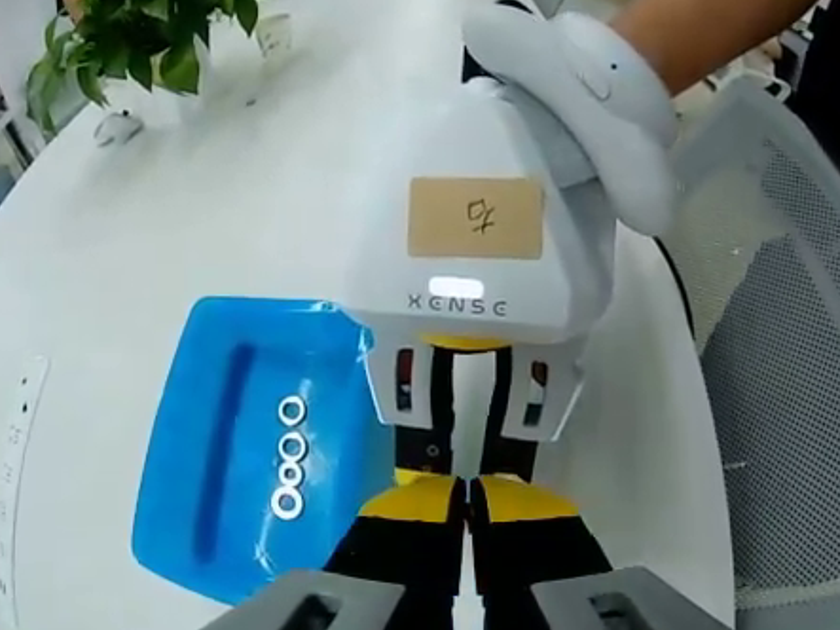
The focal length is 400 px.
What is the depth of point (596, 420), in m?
0.232
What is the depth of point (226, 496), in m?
0.188
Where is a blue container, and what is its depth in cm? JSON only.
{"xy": [211, 536], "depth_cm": 17.1}
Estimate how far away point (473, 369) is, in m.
0.252
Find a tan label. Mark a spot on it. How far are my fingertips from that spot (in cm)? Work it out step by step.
Where the fingertips would meet: pixel (477, 484), depth: about 11.6 cm
Tan label: pixel (463, 217), depth: about 7.5 cm
Ahead = object depth - fingertip depth = 7.5 - 11.6 = -4.1 cm
Right of the fingertips: about -0.4 cm
Down from the fingertips: about -7.4 cm
Distance = sqrt(ahead^2 + right^2 + down^2) = sqrt((-4.1)^2 + (-0.4)^2 + (-7.4)^2) = 8.5 cm
